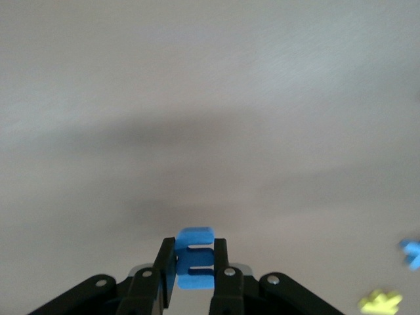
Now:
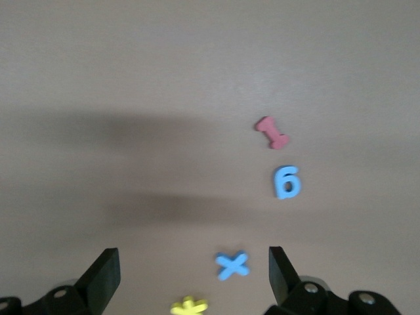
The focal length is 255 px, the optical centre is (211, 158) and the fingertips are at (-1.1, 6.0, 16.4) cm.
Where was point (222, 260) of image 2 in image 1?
[412, 247]
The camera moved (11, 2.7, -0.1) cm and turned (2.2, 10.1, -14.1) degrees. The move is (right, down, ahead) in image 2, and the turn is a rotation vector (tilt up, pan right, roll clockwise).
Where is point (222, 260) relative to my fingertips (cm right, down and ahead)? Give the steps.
In image 1: (412, 247)
Lens distortion: small
With the camera's turn undone = (412, 247) rotated by (-2.2, -10.1, 14.1) degrees = (325, 286)
Shift in x = 325 - 222 = 103 px
Pixels from centre = 325 - 211 = 114 px
Depth = (focal length × move right - pixels from centre × move ahead) / shift = (255 × 11 - 114 × (-0.1)) / 103 = (2805 - (-11.4)) / 103 = 2816.4 / 103 = 27.3 cm
Right of the camera = (x - centre x) × depth / focal length = (222 - 211) × 27.3 / 255 = 1.2 cm
Down from the camera = (y - centre y) × depth / focal length = (260 - 158) × 27.3 / 255 = 10.9 cm
From the fingertips = (right, down, depth) - fingertips = (1.2, 10.9, 27.3) - (-1.1, 6.0, 16.4) = (2.3, 4.9, 10.9) cm
Is that point where the fingertips would close? no
